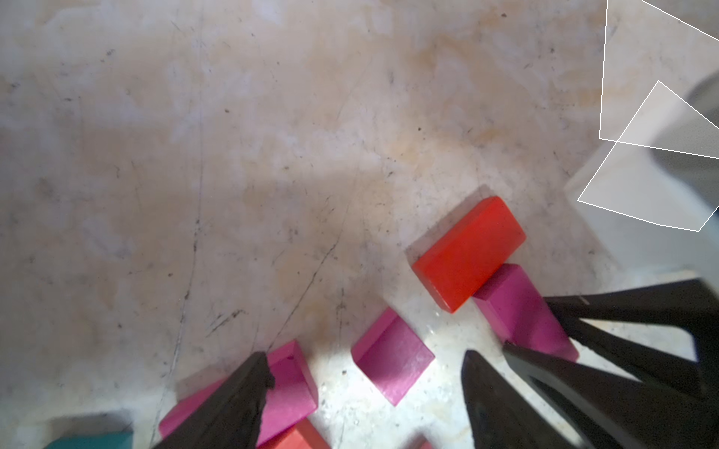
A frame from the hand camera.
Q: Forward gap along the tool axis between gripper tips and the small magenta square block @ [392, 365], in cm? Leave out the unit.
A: 1.8
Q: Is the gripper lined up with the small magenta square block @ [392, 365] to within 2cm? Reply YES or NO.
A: NO
